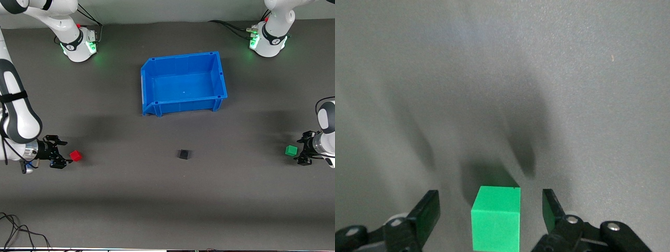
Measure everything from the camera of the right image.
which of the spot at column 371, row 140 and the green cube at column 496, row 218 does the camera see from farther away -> The spot at column 371, row 140, I'd say.
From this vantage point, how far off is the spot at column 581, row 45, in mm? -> About 142 millimetres from the camera.
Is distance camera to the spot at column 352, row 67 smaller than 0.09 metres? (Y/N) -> N.
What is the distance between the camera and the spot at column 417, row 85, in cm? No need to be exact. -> I'd say 16 centimetres.
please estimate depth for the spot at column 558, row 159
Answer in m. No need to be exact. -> That's 0.16 metres.
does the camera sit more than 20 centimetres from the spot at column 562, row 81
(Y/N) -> N.
